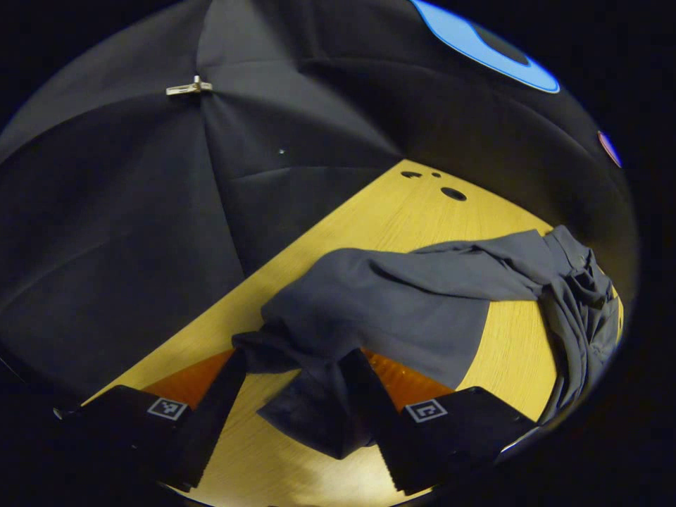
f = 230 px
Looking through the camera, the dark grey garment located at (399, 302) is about 182 mm away.
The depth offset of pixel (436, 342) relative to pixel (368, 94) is -223 mm.
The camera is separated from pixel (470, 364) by 141 mm.
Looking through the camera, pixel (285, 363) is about 131 mm away.
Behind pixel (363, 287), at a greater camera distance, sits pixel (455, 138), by 203 mm.
